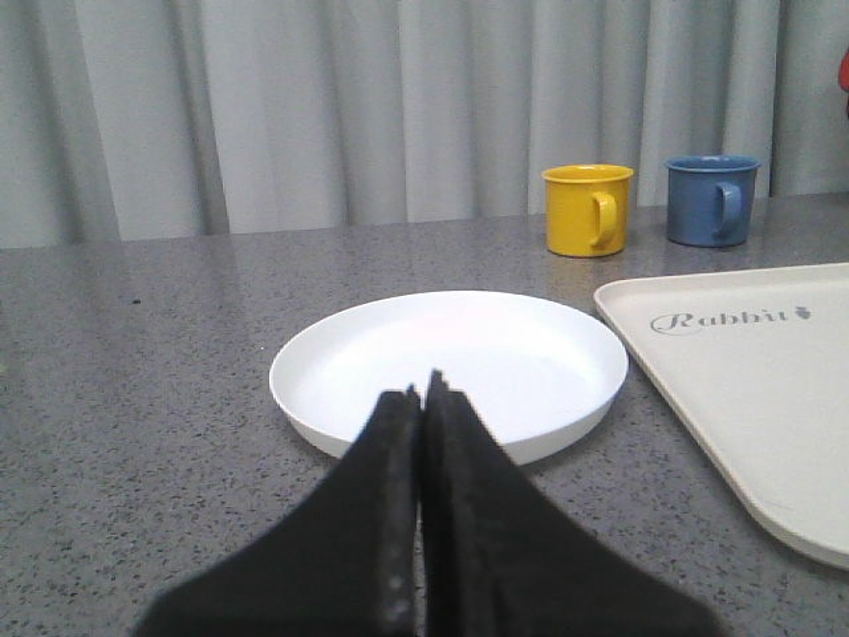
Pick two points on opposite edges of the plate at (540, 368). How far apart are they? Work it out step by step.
Real size ≈ 17.8 cm
Edge pixels: (271, 368), (622, 381)
Size in the image = √((622 − 271)² + (381 − 368)²) = 351 px
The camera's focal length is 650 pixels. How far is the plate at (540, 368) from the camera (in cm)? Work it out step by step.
Distance from the camera = focal length × real size / size in the image = 650 × 17.8 / 351 = 33.0 cm
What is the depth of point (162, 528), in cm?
25.7
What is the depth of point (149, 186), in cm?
69.8
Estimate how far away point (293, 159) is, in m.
0.694
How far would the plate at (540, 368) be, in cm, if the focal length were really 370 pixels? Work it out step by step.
Distance from the camera = focal length × real size / size in the image = 370 × 17.8 / 351 = 18.8 cm
